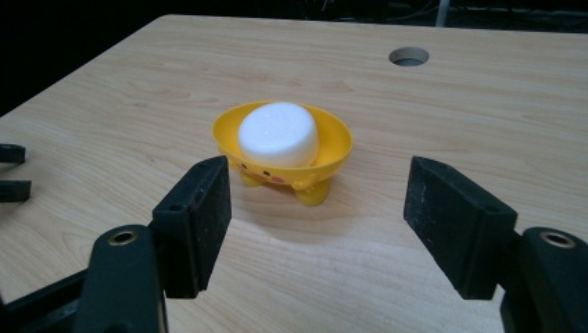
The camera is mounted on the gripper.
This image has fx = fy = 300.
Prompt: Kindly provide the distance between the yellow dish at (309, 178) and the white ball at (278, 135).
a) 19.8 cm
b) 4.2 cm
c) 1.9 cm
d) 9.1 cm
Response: b)

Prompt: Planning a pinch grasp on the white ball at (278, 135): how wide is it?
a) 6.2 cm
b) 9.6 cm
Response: a)

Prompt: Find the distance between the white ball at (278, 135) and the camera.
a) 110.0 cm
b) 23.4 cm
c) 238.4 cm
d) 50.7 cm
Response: b)

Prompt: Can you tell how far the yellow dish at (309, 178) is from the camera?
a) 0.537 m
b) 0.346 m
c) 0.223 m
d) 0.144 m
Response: c)

